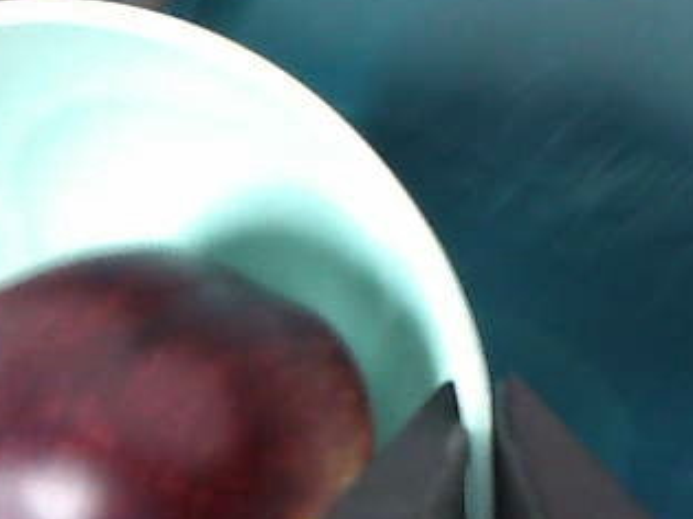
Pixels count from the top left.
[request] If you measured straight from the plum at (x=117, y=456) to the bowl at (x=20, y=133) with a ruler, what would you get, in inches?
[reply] Approx. 2.2 in
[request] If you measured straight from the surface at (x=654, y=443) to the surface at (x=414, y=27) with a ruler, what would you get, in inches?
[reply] Approx. 4.9 in
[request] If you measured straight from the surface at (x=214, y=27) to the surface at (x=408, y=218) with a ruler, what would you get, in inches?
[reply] Approx. 7.6 in
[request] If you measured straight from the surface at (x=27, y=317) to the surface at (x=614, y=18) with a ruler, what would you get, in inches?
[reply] Approx. 6.7 in
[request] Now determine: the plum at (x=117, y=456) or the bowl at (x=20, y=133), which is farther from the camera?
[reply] The bowl
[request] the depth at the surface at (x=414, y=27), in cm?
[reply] Approx. 26.4 cm
